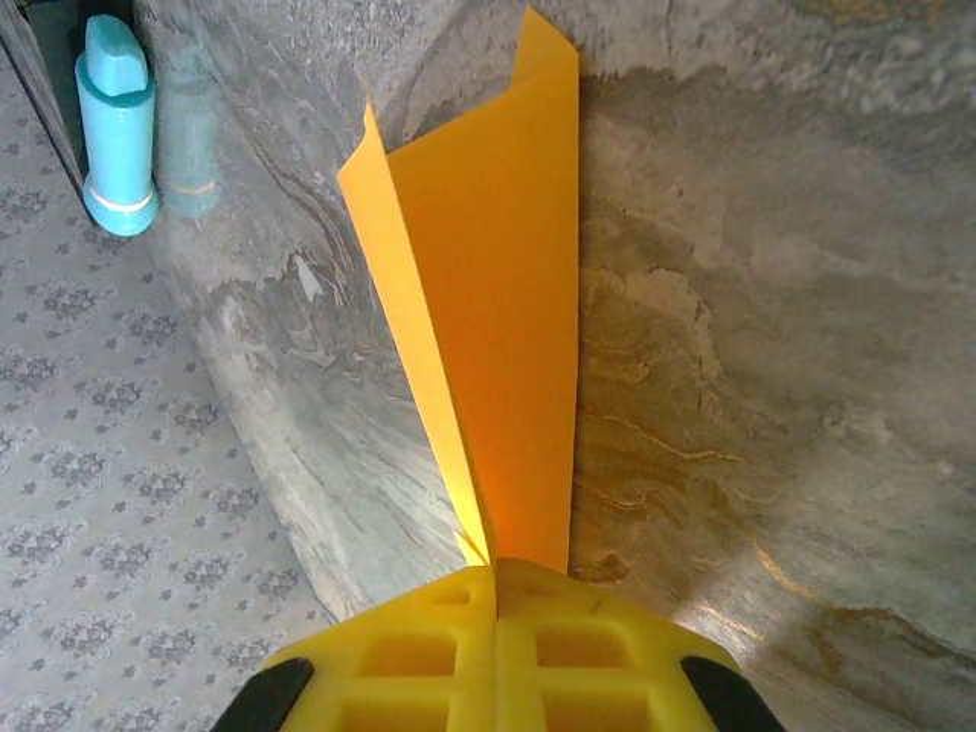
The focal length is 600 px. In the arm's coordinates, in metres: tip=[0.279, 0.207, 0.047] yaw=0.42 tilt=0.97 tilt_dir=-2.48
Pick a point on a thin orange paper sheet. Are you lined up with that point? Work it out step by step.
Thin orange paper sheet: at (465, 217)
Spot straight below the gripper: (643, 494)
Gap right in the image ≈ -0.030 m
Gap up in the image ≈ 0.047 m
Image right, in the arm's axes = (cos(yaw), sin(yaw)) = (cos(0.42), sin(0.42)) = (0.913, 0.408)
Image up, in the arm's axes = (-sin(yaw), cos(yaw)) = (-0.408, 0.913)
Move = gap right * image right + gap up * image up = -0.030 * (0.913, 0.408) + 0.047 * (-0.408, 0.913) = (-0.047, 0.031) m
Target = tip + move = (0.279, 0.207) + (-0.047, 0.031) = (0.232, 0.238) m
Length of the move = sqrt((-0.047)^2 + 0.031^2) = 0.056 m
Lined up (within 0.02 m)? 0.056 >= 0.02, so no
